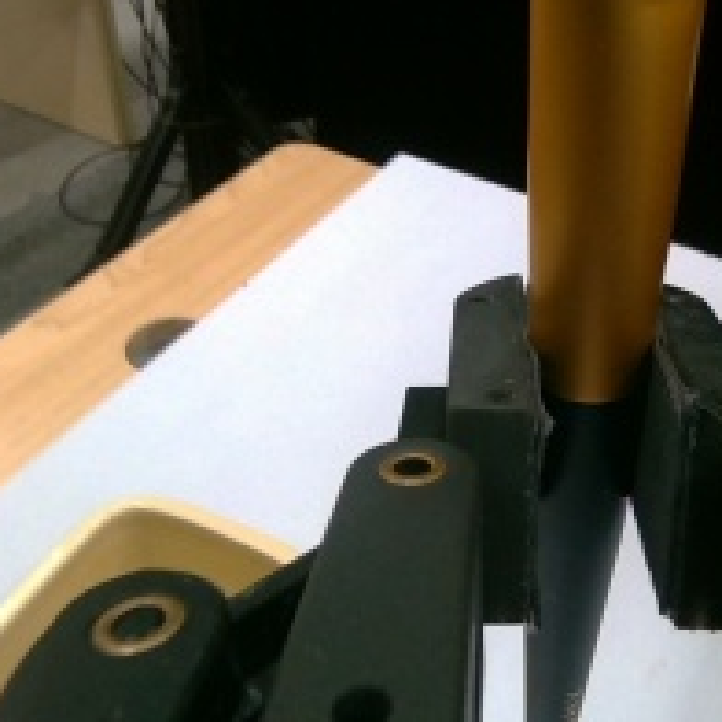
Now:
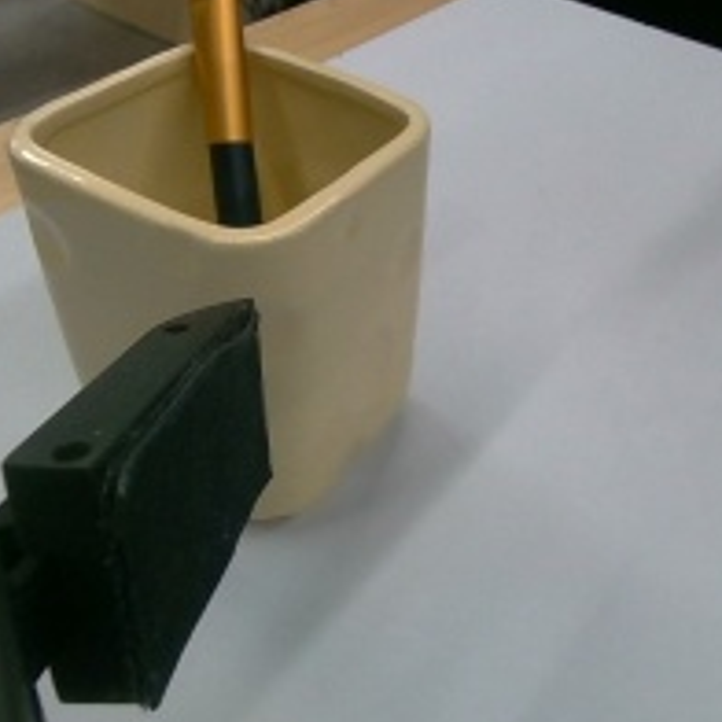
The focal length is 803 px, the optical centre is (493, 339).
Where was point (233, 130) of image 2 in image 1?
hidden
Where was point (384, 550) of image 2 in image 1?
out of view
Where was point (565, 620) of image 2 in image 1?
out of view
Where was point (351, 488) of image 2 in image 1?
out of view
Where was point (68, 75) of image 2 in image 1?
out of view
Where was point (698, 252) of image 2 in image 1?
hidden
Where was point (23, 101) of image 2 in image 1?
out of view
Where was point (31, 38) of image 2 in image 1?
out of view
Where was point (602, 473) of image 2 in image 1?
out of view
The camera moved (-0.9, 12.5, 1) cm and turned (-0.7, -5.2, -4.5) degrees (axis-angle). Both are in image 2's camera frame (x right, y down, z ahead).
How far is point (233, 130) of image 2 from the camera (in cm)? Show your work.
Same point in image 1: hidden, so can't triangulate
Depth by eye ≈ 22.7 cm
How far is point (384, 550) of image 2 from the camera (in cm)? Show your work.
Same point in image 1: out of view, so can't triangulate
Depth by eye ≈ 24.5 cm
